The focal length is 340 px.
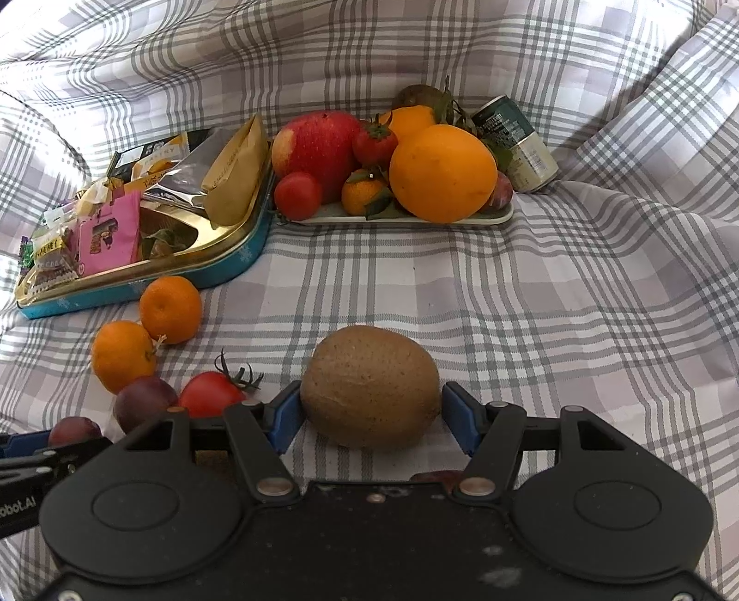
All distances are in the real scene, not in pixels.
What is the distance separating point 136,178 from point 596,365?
1.427ft

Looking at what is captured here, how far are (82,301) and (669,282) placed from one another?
1.500 feet

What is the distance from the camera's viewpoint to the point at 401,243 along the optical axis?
0.236 meters

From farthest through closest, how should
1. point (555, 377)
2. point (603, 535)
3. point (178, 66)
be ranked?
point (178, 66) → point (555, 377) → point (603, 535)

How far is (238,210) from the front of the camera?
0.740 feet

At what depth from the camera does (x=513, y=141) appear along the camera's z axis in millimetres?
277

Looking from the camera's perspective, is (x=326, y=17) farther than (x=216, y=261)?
Yes

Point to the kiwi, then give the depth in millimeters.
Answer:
(371, 386), 128 millimeters

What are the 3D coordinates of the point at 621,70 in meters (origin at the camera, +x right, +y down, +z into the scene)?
(0.222, -0.214, 0.198)

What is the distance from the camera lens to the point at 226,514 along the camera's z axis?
4.6 cm

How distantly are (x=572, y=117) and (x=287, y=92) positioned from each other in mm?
293

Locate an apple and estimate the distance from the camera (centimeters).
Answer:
[318, 148], 22.4 centimeters

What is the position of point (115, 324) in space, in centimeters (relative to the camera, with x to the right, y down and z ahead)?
(-15.1, 1.1, 15.6)

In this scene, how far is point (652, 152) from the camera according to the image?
0.655 feet

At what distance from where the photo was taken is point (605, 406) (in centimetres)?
15.0

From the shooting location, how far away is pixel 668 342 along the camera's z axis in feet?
0.556

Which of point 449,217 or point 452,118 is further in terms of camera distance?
point 452,118

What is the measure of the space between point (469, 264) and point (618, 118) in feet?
0.690

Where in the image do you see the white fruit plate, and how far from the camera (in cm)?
[415,217], 23.6 cm

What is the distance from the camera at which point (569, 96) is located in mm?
249
